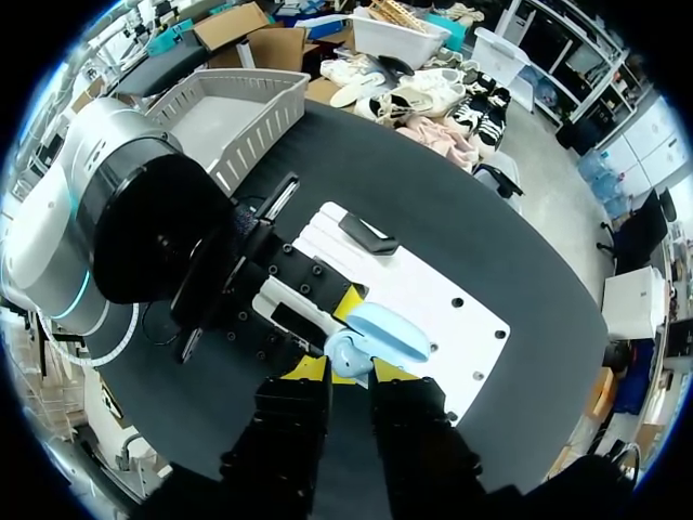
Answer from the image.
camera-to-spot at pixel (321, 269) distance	12 centimetres.
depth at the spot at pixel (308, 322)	23 centimetres.
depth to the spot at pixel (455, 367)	24 centimetres.
